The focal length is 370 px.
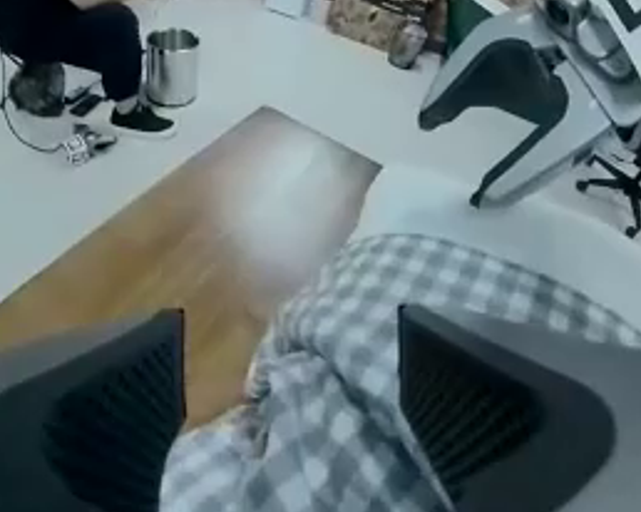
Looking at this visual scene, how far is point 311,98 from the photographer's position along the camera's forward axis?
1800mm

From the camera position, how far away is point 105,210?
3.701 ft

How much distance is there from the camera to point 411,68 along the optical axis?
7.635ft

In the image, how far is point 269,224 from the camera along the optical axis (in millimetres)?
416

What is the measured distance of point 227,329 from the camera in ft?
1.128

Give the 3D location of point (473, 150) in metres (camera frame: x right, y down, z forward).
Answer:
(0.834, -0.531, 1.927)

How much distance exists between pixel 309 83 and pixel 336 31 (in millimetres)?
817

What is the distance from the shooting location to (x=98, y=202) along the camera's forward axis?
113.4cm

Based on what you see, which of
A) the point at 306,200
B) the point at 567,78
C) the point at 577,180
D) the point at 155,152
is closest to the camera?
the point at 567,78

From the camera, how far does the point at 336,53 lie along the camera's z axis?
7.142 feet

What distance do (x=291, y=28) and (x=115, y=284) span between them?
2.465 metres

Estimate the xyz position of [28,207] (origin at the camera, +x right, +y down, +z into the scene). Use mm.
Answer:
(-938, -99, 1036)

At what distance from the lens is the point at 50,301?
29.6 centimetres

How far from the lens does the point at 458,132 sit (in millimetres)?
1985

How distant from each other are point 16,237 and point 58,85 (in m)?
0.712

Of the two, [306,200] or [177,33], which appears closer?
[306,200]

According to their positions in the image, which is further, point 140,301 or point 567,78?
point 140,301

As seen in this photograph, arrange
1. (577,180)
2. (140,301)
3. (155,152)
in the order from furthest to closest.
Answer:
(577,180)
(155,152)
(140,301)

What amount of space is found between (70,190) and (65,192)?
1.9 cm

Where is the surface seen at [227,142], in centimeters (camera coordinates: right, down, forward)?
(-12.1, -14.2, 46.4)

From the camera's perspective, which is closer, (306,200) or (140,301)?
(140,301)

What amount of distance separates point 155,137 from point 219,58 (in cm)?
76.3

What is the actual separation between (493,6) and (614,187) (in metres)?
1.316
